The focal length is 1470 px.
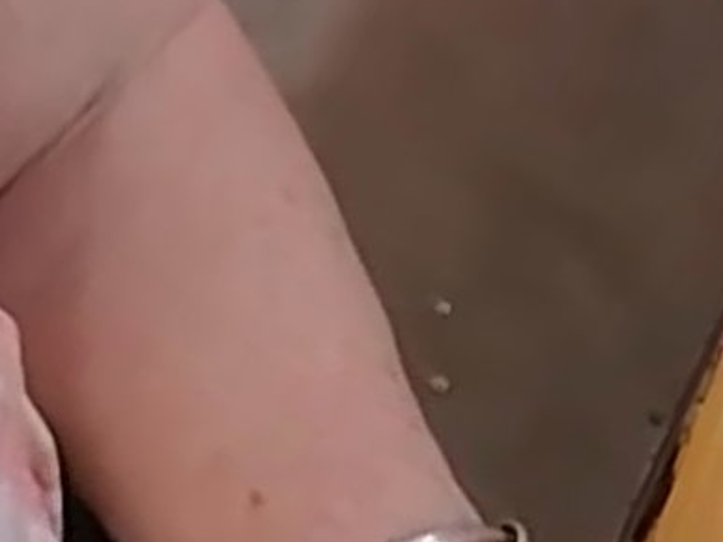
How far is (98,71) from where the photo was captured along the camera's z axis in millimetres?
318

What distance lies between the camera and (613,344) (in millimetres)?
1264

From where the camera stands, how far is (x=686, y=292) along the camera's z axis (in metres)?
1.250

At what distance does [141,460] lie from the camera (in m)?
0.296

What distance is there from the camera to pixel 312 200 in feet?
1.066

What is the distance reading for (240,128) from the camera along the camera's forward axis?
333 millimetres

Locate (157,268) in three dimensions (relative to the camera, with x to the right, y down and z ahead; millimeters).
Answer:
(-42, -1, 312)

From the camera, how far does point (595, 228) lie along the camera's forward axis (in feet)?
4.363

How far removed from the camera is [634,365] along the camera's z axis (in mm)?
1239

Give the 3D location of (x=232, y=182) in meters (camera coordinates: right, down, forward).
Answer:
(-0.028, -0.020, 0.323)

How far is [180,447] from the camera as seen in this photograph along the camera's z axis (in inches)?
11.51
